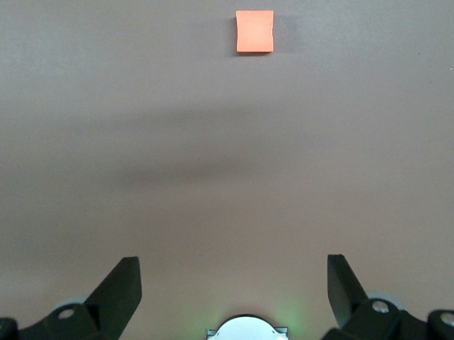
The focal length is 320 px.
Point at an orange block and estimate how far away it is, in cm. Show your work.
Location: (254, 23)
Endpoints: (254, 11), (254, 52)
Size in the image = 52 - 11 = 41 px
Real size ≈ 6.6 cm
Distance from the camera = focal length * real size / size in the image = 320 * 6.6 / 41 = 51.5 cm
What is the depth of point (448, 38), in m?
0.552
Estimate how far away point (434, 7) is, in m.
0.540
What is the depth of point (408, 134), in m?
0.598
